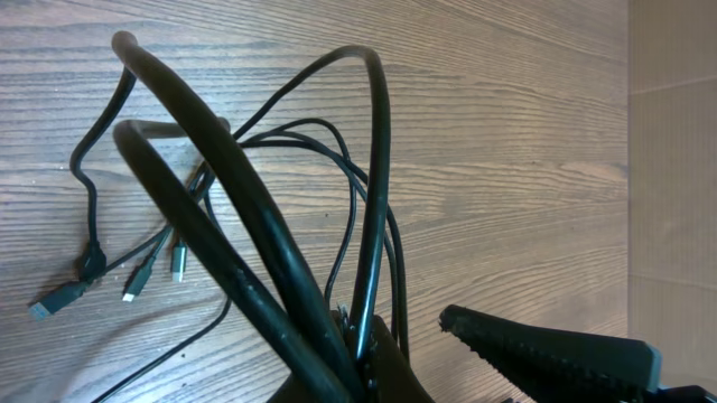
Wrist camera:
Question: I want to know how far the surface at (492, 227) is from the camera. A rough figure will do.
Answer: 536 millimetres.

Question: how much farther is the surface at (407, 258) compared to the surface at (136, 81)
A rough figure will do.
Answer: 153 millimetres.

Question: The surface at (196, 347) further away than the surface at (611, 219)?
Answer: Nope.

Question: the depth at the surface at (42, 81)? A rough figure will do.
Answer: 268 millimetres.

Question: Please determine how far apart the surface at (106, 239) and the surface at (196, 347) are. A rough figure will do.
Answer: 122 millimetres.

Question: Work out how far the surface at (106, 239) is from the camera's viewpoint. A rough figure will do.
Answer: 291 millimetres.

